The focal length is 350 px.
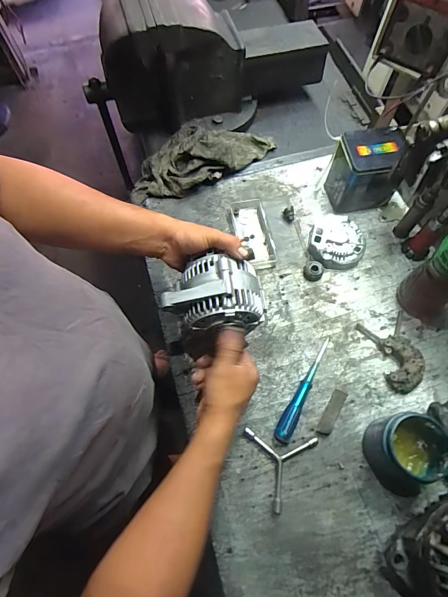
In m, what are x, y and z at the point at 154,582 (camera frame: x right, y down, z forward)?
(-0.068, 0.277, 0.338)

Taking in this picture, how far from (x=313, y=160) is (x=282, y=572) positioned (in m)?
0.815

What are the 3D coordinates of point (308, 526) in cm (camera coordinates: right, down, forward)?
(13.0, 34.9, 53.1)

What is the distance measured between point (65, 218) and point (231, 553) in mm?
540

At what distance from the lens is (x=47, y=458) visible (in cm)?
26.8

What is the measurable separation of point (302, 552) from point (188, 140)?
790mm

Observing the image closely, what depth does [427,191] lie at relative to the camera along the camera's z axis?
24.81 inches

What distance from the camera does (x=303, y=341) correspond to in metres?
0.646

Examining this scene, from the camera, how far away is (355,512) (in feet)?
1.756

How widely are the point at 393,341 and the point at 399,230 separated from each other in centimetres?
24.9

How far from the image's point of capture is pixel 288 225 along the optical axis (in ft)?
2.468

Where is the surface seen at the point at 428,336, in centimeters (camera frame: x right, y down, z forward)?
(38.4, 7.2, 64.9)

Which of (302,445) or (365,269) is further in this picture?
(365,269)

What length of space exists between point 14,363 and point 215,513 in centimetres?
41.6

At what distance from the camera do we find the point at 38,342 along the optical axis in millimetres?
300

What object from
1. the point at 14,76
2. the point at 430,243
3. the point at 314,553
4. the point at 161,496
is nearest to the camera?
the point at 161,496

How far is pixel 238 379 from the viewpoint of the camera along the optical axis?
47.7 centimetres

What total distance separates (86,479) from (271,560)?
32.8 centimetres

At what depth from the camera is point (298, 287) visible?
2.273 ft

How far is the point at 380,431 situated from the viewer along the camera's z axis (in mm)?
520

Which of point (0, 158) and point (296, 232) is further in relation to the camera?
point (296, 232)

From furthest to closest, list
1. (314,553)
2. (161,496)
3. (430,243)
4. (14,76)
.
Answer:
1. (14,76)
2. (430,243)
3. (314,553)
4. (161,496)

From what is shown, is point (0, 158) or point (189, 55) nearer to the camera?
point (0, 158)
